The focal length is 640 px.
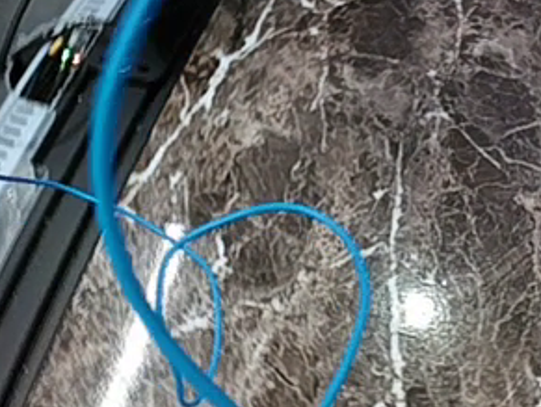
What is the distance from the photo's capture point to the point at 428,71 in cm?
49.3

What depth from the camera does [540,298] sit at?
15.42 inches

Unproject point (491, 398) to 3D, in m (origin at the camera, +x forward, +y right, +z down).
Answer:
(0.360, 0.132, 0.121)

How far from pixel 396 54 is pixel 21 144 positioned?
1.005ft

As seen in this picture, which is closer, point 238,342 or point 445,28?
point 238,342

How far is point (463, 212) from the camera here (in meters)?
0.427

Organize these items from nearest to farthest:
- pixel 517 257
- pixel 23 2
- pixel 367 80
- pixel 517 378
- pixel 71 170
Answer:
pixel 517 378 < pixel 517 257 < pixel 71 170 < pixel 367 80 < pixel 23 2

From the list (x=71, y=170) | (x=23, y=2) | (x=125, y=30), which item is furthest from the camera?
(x=23, y=2)

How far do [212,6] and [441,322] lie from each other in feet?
1.075

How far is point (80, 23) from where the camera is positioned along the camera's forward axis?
52.5cm

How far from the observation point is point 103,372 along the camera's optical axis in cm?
37.6

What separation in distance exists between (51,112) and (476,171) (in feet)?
1.066

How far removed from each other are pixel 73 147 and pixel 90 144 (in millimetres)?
14

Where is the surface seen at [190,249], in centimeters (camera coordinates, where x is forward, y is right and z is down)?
(41.7, -5.2, 3.1)

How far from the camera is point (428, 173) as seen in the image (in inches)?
17.47

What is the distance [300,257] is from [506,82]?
0.747ft

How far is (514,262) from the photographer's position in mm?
406

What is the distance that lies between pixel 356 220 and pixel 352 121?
83 mm

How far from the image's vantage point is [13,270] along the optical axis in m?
0.410

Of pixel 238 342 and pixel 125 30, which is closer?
pixel 125 30

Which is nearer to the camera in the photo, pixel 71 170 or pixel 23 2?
pixel 71 170

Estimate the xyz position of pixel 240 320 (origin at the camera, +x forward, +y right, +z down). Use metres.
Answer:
(0.393, -0.019, 0.073)

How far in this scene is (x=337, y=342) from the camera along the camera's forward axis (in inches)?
15.10
